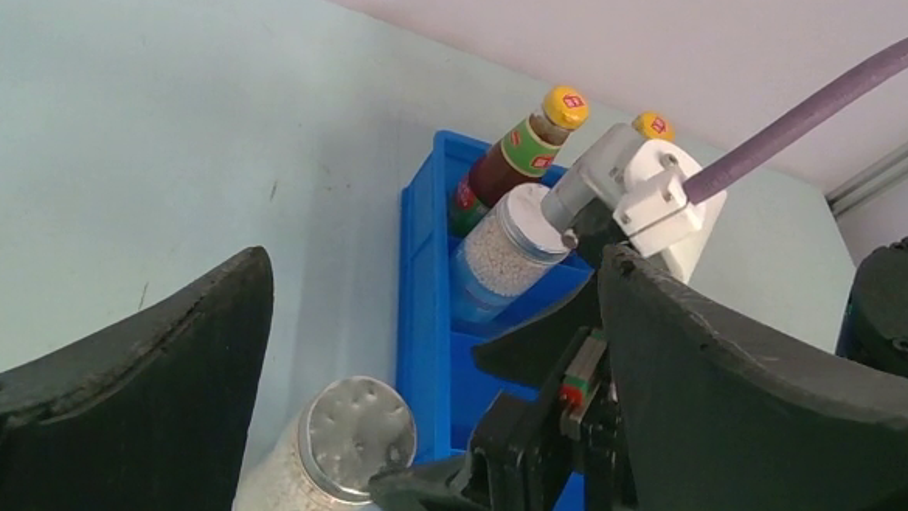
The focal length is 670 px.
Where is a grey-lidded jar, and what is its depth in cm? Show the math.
Location: (350, 437)
Endpoints: (285, 427), (361, 507)
Apparent span = √((361 - 285)² + (507 - 427)²) = 110 px
Actual span ≈ 5.3 cm
Depth = focal length · actual span / apparent span = 670 · 5.3 / 110 = 32.3 cm
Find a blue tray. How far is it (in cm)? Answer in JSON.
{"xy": [446, 390], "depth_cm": 42.5}
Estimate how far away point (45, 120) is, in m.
0.50
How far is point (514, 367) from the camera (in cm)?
32.9
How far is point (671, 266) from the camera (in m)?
0.19
